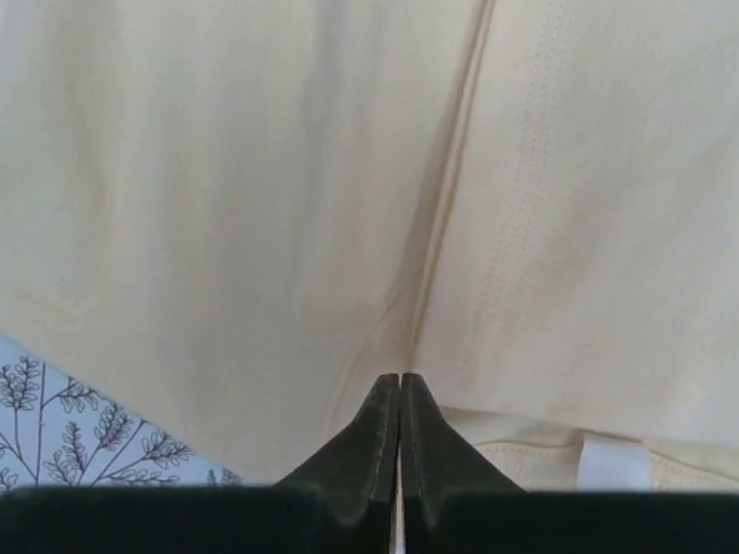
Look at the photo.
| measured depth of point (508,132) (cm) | 17 |
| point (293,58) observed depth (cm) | 16 |
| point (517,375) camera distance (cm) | 18 |
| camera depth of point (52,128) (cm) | 17 |
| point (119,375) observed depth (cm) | 19 |
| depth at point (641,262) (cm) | 17 |
